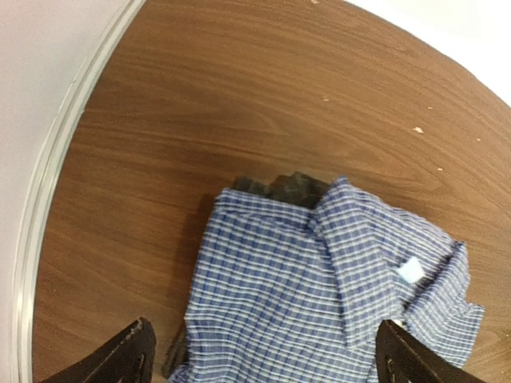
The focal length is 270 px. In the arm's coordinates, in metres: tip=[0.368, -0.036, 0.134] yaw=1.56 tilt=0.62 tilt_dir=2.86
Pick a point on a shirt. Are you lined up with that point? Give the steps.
Shirt: pixel (297, 285)
Going straight down, the gripper lands at: (244, 303)
Error right in the image ~ 0.033 m
Error up in the image ~ 0.011 m
Image right, in the arm's axes = (cos(yaw), sin(yaw)) = (cos(1.56), sin(1.56)) = (0.011, 1.000)
Image up, in the arm's axes = (-sin(yaw), cos(yaw)) = (-1.000, 0.011)
Move = error right * image right + error up * image up = 0.033 * (0.011, 1.000) + 0.011 * (-1.000, 0.011) = (-0.011, 0.033) m
New position = tip + move = (0.368, -0.036) + (-0.011, 0.033) = (0.357, -0.003) m
Distance to move = sqrt((-0.011)**2 + 0.033**2) = 0.035 m
Lined up (within 0.02 m)? 0.035 >= 0.02, so no
